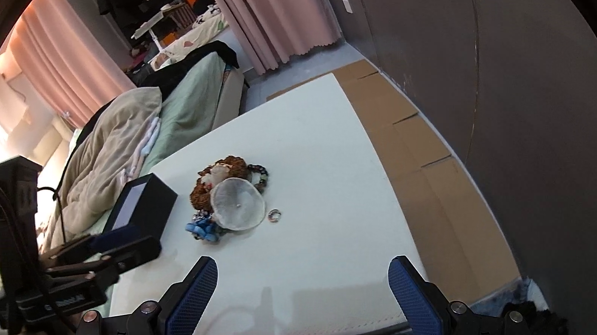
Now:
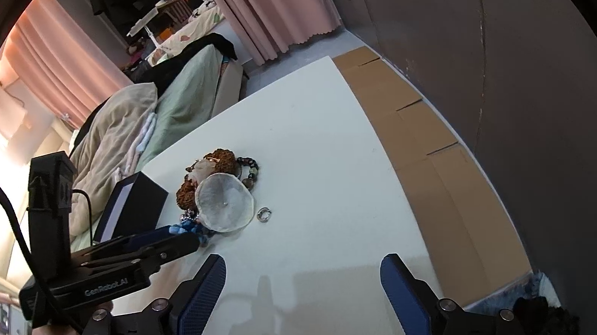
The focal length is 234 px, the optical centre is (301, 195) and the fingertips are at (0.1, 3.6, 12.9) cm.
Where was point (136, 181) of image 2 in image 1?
[149, 182]
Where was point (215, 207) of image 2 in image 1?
[228, 208]
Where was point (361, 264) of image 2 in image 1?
[361, 264]
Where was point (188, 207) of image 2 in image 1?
[202, 207]
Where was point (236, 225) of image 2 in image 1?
[248, 224]
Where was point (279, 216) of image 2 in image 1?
[288, 217]
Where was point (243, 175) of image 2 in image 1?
[254, 181]
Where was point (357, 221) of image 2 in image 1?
[357, 223]
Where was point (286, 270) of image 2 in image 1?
[295, 264]
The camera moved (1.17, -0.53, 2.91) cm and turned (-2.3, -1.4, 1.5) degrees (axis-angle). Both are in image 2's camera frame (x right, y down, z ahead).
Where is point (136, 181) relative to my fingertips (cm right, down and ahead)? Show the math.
Match in image 1: (149, 182)
Lens distortion: too large to triangulate
Depth ≈ 26.3 cm
Right of the camera ≈ -22.7 cm
Down from the camera ≈ -2.0 cm
From the fingertips = (right, down, depth) − fingertips = (-22.7, -2.0, 26.3) − (0.1, 3.6, 12.9) = (-22.8, -5.6, 13.4) cm
Between the fingers? no
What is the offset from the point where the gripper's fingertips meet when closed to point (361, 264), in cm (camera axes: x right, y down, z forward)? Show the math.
Match in image 1: (361, 264)
Lens distortion: too large to triangulate
Depth ≈ 14.0 cm
Right of the camera ≈ 3.8 cm
Down from the camera ≈ 4.4 cm
From the fingertips = (right, down, depth) − fingertips = (3.8, 4.4, 14.0) − (0.1, 3.6, 12.9) = (3.7, 0.8, 1.1) cm
Between the fingers? maybe
